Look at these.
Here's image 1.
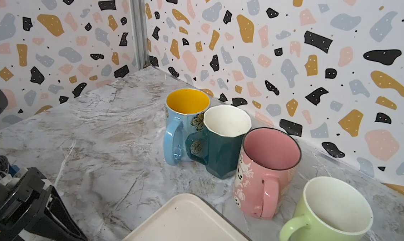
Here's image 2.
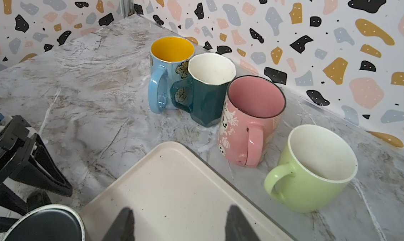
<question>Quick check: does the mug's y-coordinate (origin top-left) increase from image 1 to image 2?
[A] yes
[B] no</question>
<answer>B</answer>
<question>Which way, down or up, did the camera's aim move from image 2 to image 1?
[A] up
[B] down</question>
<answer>A</answer>
